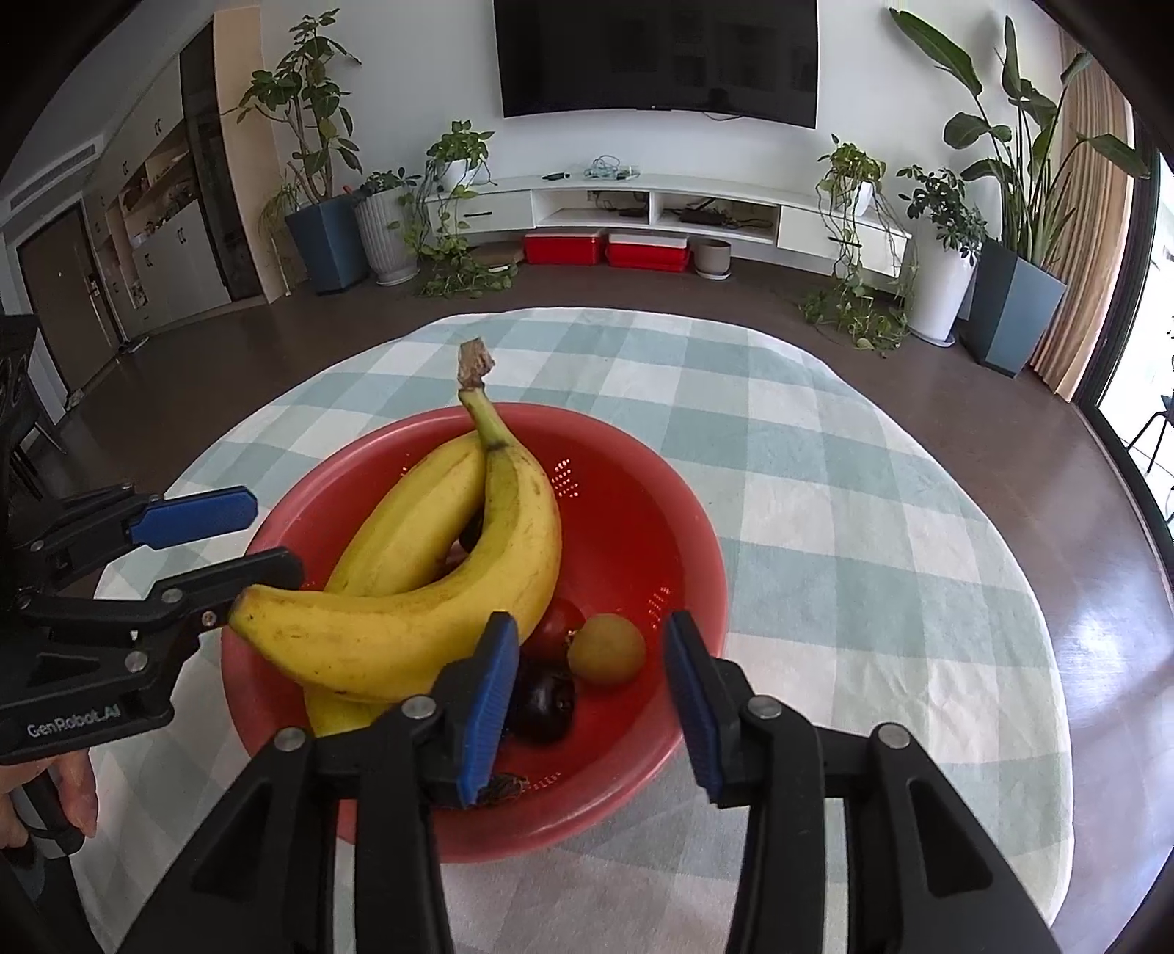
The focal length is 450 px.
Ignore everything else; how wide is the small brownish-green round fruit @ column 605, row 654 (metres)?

0.027 metres

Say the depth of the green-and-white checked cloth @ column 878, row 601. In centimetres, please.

19.1 centimetres

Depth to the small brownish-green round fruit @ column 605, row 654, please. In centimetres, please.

15.2 centimetres

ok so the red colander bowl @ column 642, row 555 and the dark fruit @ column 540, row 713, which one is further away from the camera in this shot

the red colander bowl

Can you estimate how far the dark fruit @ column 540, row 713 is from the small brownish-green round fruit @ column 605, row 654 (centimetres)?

3.2 centimetres

